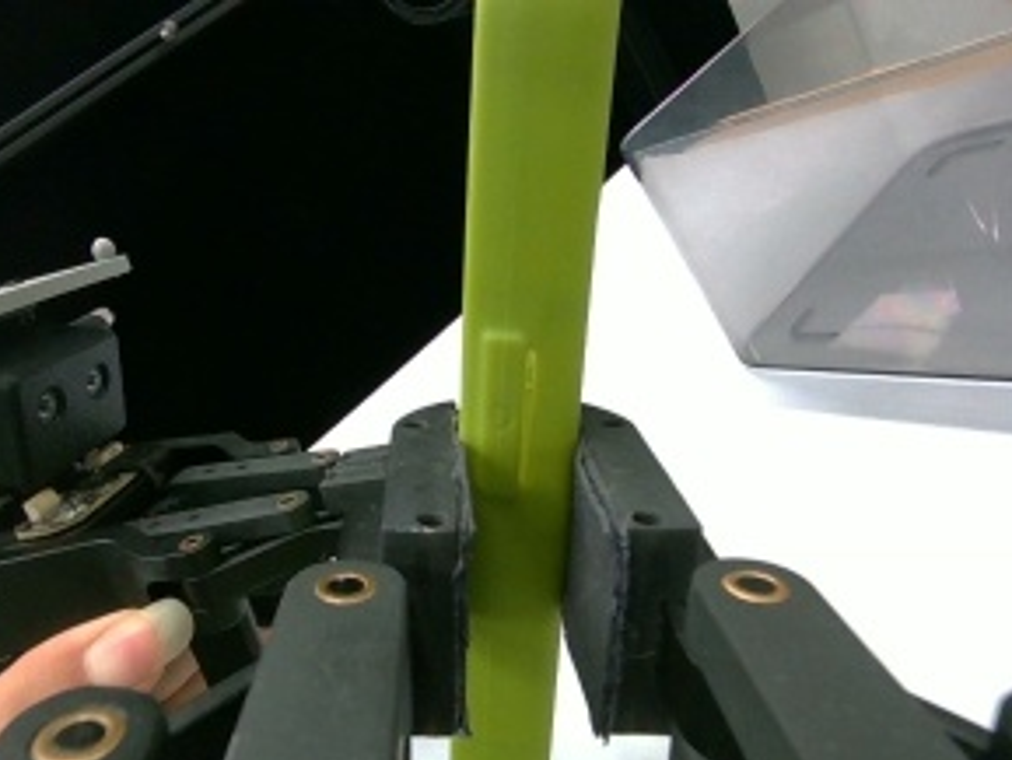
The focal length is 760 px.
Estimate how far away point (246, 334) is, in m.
1.270
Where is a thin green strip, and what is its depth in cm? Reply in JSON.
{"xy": [544, 40], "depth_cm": 7.9}
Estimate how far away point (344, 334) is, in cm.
135.8
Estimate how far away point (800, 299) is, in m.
0.249
